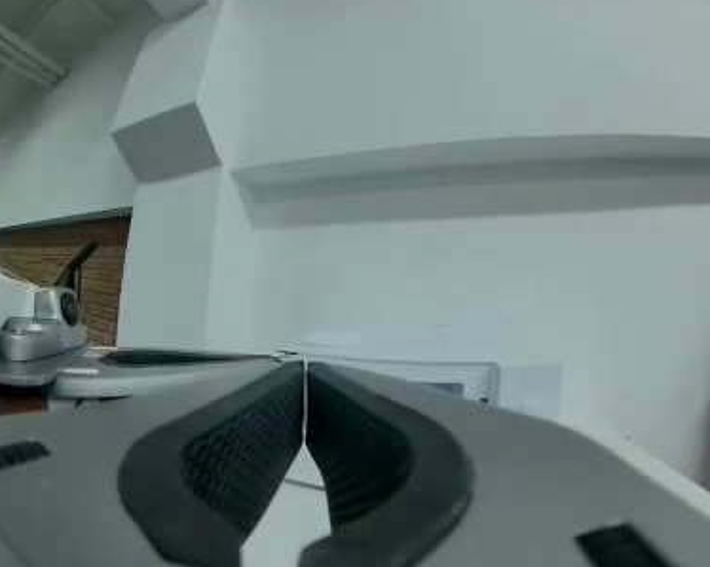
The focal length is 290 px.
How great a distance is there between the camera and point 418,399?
0.296ft

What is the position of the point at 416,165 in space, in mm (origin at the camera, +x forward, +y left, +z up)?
(779, -186, 333)

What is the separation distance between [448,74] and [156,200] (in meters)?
0.993

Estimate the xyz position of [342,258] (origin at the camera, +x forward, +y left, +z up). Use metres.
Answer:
(0.848, 0.036, 0.072)

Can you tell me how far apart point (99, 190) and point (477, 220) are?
5.043 ft

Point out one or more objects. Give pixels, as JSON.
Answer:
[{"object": "microwave", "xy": [422, 376]}]

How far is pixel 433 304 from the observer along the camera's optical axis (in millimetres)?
793

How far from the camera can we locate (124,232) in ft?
3.478

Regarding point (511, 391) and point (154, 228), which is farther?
point (154, 228)

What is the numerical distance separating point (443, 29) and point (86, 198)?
5.445 feet

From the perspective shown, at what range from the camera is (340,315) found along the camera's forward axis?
841 mm

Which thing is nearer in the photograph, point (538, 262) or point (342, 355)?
point (342, 355)

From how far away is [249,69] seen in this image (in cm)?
77.8

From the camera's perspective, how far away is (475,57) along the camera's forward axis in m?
0.630

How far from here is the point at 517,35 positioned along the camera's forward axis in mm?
605

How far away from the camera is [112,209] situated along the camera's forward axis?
36.51 inches

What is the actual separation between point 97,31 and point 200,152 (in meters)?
2.252

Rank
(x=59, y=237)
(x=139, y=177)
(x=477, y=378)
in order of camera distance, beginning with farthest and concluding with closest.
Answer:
(x=59, y=237)
(x=139, y=177)
(x=477, y=378)
